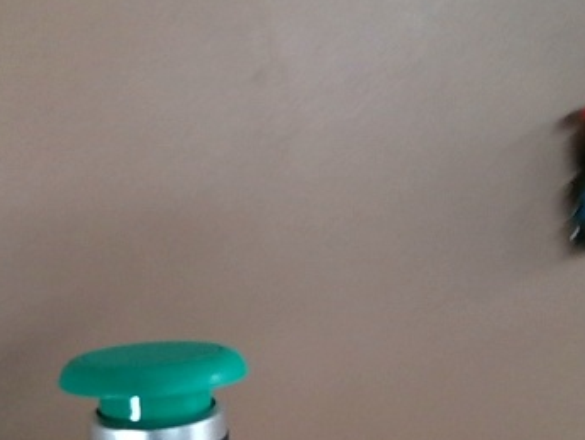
Prompt: The glossy green-capped button: how long? I need it in inches. Format: JSON
Response: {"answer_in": 1.3}

Prompt: How far back from the lens is the glossy green-capped button? I need it in inches. Format: JSON
Response: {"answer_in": 4.9}

